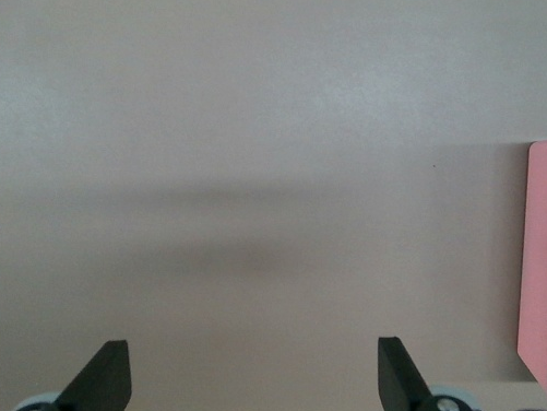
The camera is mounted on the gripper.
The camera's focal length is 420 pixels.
Under 100 cm from the camera, the surface at (451,96)? Yes or no?
yes
How much distance lies between the surface at (345,289) and the surface at (451,96), point to point (cm)? Digits only.
29.3
Give me the range from the camera to the surface at (19,45). Answer in cm. Digits only.
57.5
Camera-to-surface at (282,348) range (cm)? Digits only.
61.1
please estimate depth for the surface at (519,407)
Answer in cm. Digits only.
59.6
Can you tell how far the surface at (277,324) is from the camera (cm)? Digits only.
60.6
